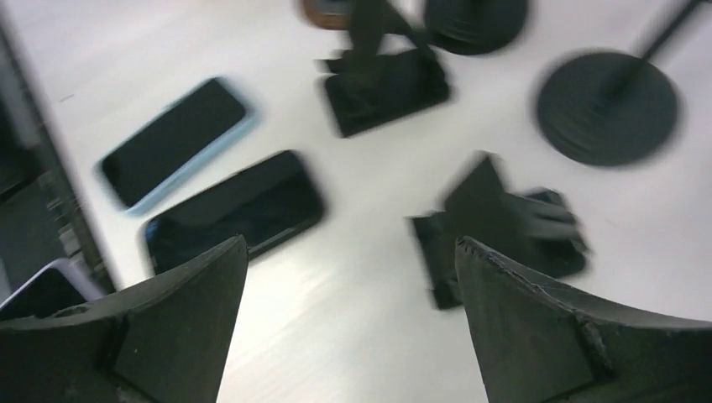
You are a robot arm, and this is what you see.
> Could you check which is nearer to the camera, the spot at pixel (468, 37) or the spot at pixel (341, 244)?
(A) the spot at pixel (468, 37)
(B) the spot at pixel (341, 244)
B
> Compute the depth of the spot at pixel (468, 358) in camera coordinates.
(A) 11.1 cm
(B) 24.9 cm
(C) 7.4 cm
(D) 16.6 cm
B
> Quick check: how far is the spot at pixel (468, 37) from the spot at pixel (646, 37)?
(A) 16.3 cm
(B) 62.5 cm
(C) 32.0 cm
A
